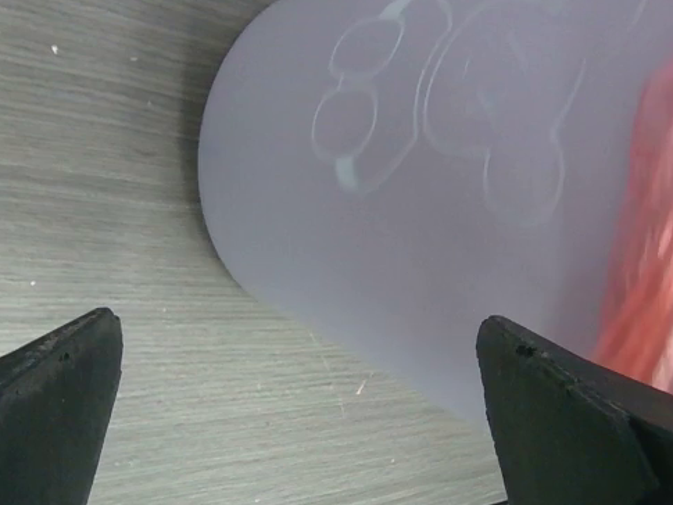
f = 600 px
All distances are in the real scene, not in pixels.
how far is it the spot at pixel (274, 149) to the spot at pixel (547, 382)
A rough figure will do. Tell me briefly.
Answer:
Straight line: 176 millimetres.
How far away does the spot at pixel (620, 76) sit from the point where this was shot? A rough figure will do. Tell me briefly.
Answer:
Roughly 160 millimetres from the viewpoint.
how much further back is the spot at pixel (262, 455) compared to the spot at pixel (489, 229)
A rough figure will do. Tell me briefly.
Answer:
187 millimetres more distance.
Is the spot at pixel (547, 382) in excess of 70 millimetres from the lens? True or false?
Answer:
true
What's the spatial distance between the spot at pixel (489, 229) and the spot at pixel (262, 455)? A rough figure will do. Tell me briefly.
Answer:
Close to 247 millimetres.
